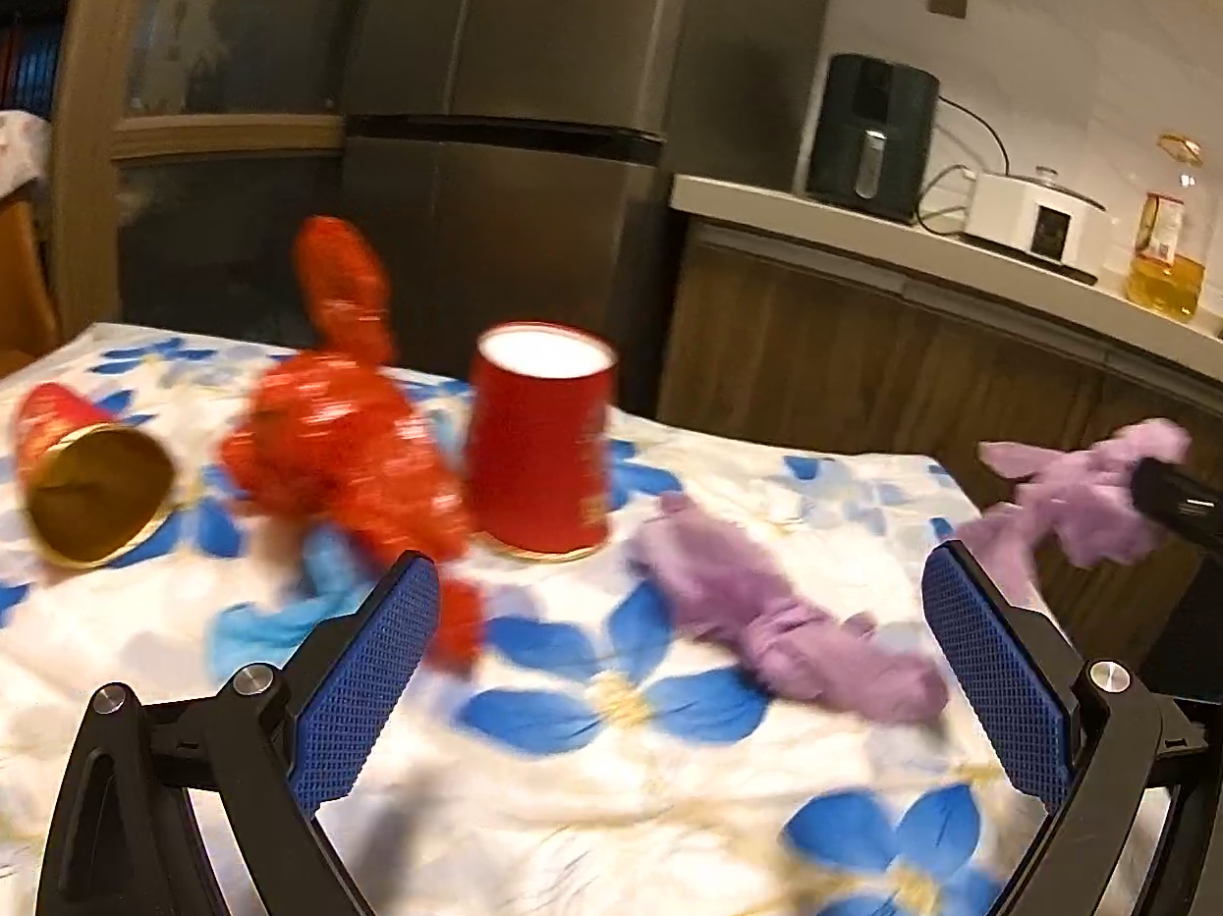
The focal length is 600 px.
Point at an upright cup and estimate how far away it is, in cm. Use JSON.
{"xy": [540, 452], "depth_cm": 22.3}
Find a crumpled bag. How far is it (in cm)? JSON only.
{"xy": [334, 443], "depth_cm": 16.3}
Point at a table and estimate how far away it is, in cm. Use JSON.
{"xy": [592, 824], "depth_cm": 13.0}
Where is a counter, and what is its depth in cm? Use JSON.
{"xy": [982, 254], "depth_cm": 66.2}
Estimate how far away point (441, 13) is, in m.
0.789
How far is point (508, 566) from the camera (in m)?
0.230
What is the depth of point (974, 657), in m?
0.085
